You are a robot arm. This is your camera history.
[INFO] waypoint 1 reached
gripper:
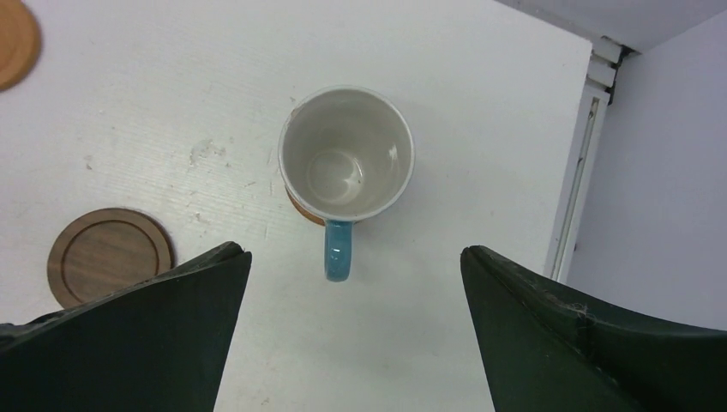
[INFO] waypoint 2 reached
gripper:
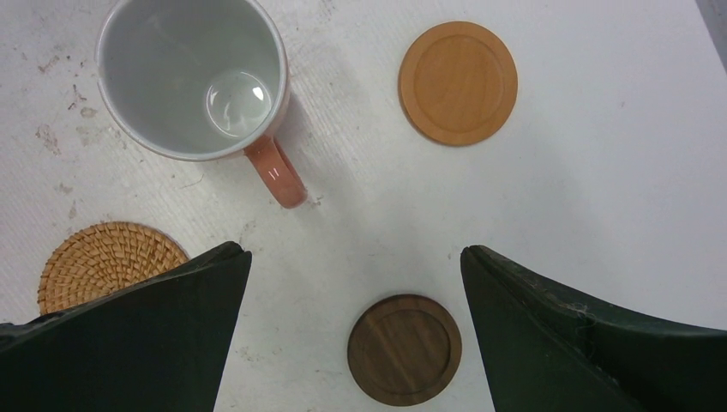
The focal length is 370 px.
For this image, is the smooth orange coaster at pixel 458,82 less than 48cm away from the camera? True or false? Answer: True.
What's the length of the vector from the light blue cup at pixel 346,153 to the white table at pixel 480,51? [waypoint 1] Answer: Around 17.6cm.
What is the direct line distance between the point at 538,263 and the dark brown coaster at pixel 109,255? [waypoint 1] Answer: Around 37.4cm.
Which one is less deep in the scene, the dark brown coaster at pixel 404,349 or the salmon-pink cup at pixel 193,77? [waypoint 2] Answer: The salmon-pink cup.
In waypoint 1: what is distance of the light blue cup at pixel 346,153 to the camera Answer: Around 31.2cm.
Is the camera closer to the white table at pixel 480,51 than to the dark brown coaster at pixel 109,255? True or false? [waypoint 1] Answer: False.
